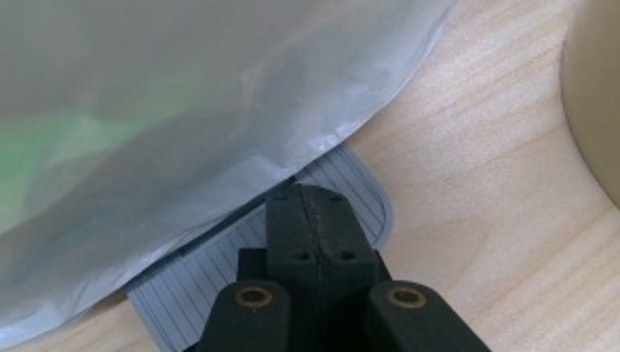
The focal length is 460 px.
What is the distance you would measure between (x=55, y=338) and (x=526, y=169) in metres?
0.15

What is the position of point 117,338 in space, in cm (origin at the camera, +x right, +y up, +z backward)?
(-5.4, -4.5, -12.0)

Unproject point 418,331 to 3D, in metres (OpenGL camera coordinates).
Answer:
(0.015, -0.022, -0.065)

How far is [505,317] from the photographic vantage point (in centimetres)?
12.8

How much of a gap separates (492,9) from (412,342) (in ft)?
0.51

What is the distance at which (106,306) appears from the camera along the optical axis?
12.7 centimetres

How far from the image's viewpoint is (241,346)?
0.06m

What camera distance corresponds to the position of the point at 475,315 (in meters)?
0.13

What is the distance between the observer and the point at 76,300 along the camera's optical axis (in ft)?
0.41

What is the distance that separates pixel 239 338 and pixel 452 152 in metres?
0.11

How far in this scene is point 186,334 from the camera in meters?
0.10

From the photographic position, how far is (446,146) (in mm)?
154

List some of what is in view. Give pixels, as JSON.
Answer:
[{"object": "bin liner", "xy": [138, 100]}, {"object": "ribbed grey pedal", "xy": [365, 201]}]

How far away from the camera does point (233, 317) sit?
0.219ft
